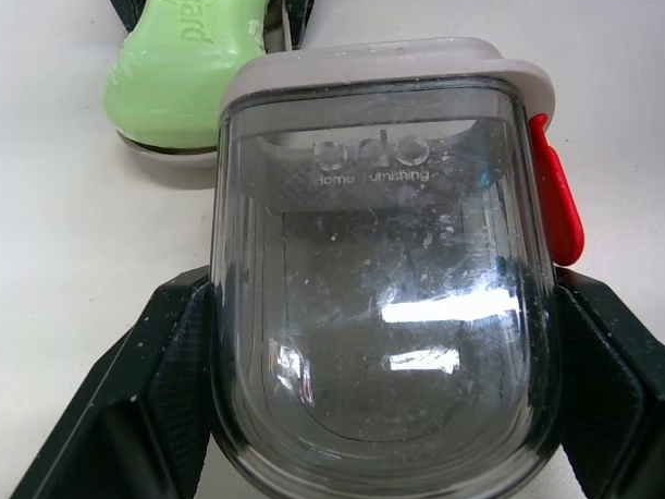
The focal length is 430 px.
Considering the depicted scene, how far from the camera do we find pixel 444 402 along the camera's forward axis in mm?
71

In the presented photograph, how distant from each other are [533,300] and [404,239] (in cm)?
2.5

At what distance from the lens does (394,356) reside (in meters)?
0.07

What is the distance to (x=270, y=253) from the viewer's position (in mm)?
80

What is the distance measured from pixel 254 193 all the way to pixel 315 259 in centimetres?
1.8

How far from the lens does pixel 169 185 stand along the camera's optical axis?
0.13m

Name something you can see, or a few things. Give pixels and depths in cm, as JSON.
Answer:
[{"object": "red latch", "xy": [559, 203], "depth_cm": 8.6}]

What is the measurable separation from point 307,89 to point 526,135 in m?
0.04

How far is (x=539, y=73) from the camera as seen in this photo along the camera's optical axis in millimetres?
84

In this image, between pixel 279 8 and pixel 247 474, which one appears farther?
pixel 279 8

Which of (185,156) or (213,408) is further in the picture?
(185,156)

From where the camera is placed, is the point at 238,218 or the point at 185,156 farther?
the point at 185,156

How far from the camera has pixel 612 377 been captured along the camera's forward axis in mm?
63

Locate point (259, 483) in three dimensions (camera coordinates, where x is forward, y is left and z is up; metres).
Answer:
(0.072, 0.012, -0.039)

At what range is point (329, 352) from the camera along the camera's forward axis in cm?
7.4

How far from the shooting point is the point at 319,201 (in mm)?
83

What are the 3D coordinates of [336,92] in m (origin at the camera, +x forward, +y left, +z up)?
(0.087, -0.001, 0.032)
